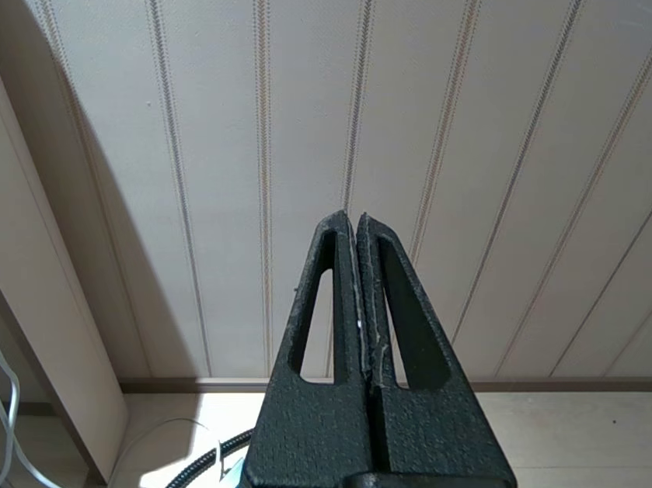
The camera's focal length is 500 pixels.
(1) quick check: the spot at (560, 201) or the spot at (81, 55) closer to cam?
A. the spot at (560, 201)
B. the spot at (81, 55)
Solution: B.
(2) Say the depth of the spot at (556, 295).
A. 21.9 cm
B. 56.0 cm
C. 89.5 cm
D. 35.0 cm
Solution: C.
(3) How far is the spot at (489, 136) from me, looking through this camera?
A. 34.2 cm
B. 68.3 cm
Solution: B.
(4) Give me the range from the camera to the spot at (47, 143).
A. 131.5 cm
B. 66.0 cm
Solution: B.
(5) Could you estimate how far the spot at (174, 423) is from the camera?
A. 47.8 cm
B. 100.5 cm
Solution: B.
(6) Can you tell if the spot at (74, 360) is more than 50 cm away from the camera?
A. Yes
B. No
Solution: A.
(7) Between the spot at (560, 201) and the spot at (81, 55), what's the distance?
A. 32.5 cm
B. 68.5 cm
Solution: B.
